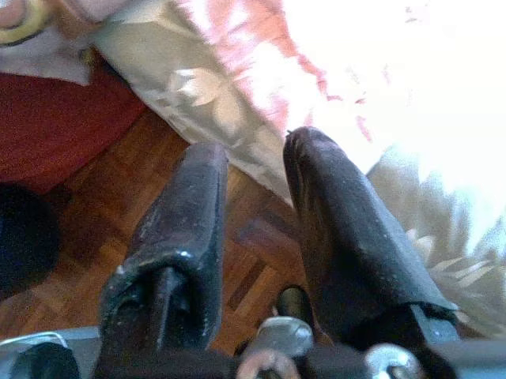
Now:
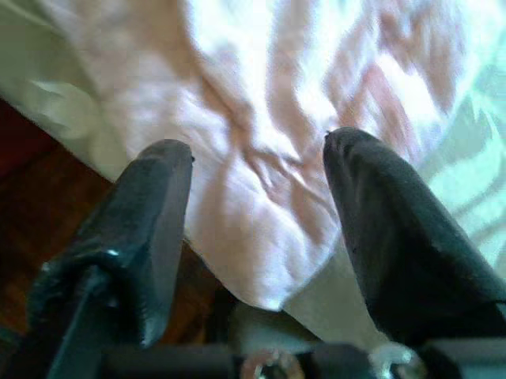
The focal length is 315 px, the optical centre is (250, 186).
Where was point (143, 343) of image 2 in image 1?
on the gripper
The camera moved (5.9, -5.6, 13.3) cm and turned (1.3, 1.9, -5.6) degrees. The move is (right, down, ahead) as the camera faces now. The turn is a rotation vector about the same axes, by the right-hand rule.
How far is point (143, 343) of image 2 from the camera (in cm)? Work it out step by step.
Same point in image 1: it moves with the camera, so can't triangulate
Depth ≈ 6.5 cm
